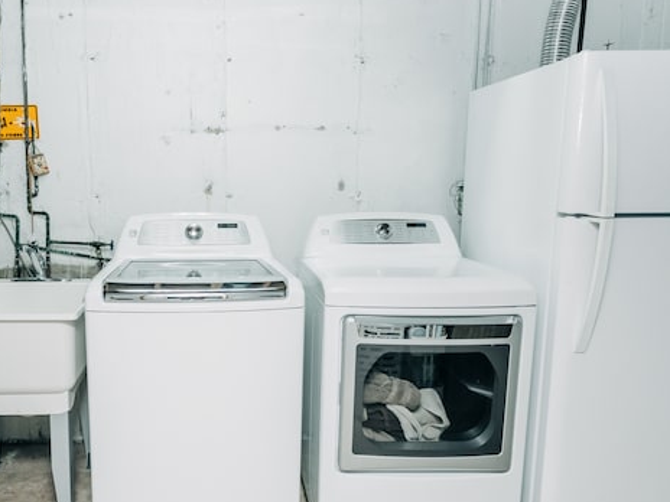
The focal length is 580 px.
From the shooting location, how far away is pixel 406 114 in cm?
267

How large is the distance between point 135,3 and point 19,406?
1.70 m

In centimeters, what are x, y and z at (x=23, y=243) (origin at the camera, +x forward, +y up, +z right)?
(253, 4, -139)

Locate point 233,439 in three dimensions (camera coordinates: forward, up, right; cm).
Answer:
(179, -59, -32)

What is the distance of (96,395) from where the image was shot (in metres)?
1.72

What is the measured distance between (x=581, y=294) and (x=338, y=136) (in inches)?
50.6

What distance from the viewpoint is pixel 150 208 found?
2581 mm

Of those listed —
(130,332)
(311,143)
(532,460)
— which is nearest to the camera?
(130,332)

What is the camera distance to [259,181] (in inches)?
103

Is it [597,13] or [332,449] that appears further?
[597,13]

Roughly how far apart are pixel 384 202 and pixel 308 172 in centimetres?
39

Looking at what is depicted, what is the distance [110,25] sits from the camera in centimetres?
246

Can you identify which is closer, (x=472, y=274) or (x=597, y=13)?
(x=472, y=274)

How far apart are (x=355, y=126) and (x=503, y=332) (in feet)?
3.98

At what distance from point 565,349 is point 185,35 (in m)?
1.99

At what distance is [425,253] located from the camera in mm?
2380

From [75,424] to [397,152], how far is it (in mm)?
1960

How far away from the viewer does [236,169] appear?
2602 millimetres

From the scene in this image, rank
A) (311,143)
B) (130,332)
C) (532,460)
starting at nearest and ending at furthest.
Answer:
1. (130,332)
2. (532,460)
3. (311,143)

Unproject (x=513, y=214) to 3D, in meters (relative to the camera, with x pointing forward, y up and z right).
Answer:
(2.15, 0.14, 0.66)

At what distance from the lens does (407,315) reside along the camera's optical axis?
1.83 metres

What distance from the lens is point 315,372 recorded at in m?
2.02

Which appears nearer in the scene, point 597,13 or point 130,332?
point 130,332
